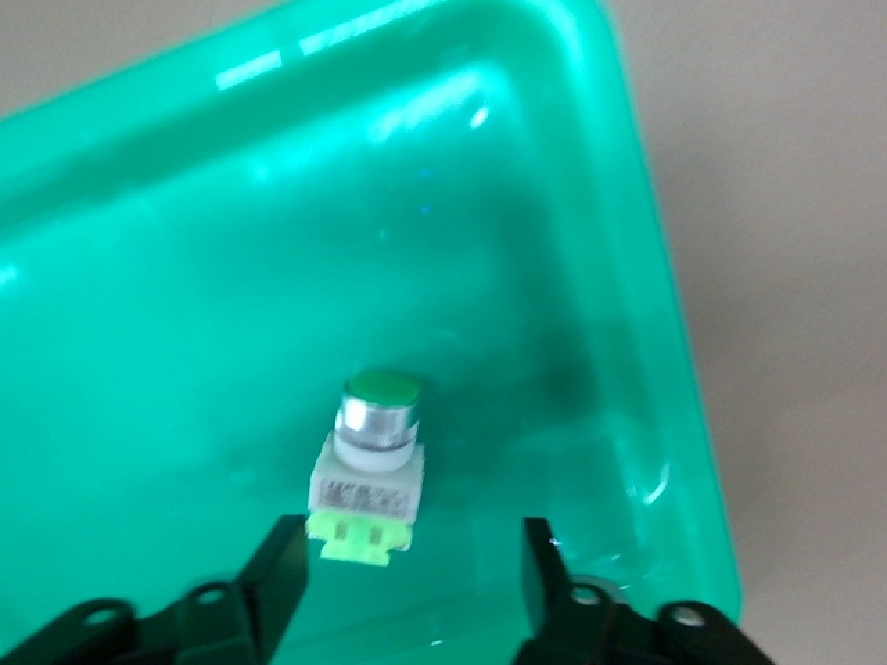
**Question:** Lining up with the green tray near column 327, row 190 — what's the left/right and up/down move for the gripper, in mm? Tell me briefly.
**Answer:** 28mm left and 108mm up, then it's aligned.

**Question:** What's the forward offset of the green tray from the fingertips along the tool axis, in mm? Tell me briefly.
**Answer:** It's 16mm.

